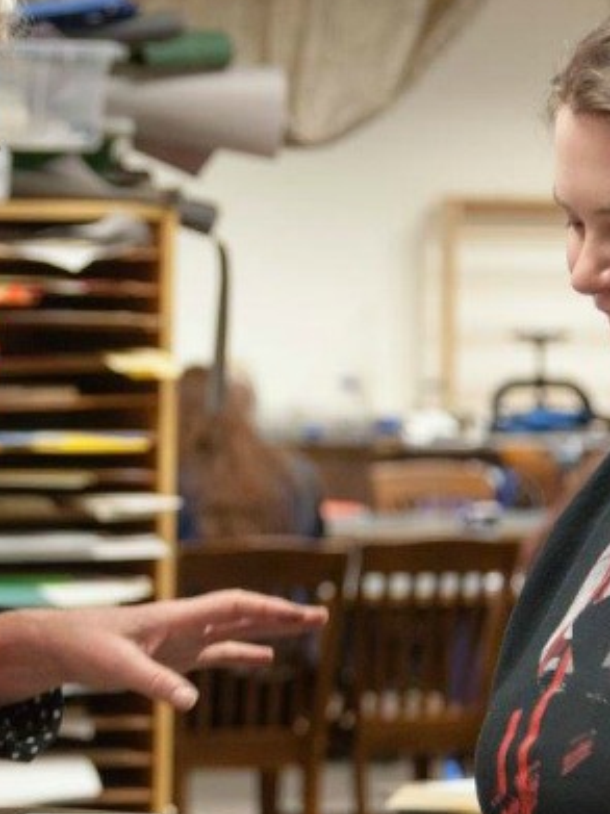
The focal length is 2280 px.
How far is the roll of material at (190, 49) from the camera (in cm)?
396.3
